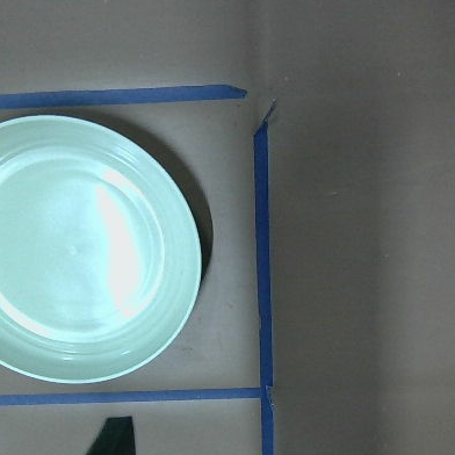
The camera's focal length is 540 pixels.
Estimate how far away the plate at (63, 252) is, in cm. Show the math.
True size: about 18.5 cm
Opposite edges: (61, 116), (61, 382)
Size in pixels = 382 - 116 = 266 px
Depth = focal length * true size / size in pixels = 540 * 18.5 / 266 = 37.6 cm
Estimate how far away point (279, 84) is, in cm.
33.7
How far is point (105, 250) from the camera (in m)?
0.365
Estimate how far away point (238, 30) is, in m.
0.327
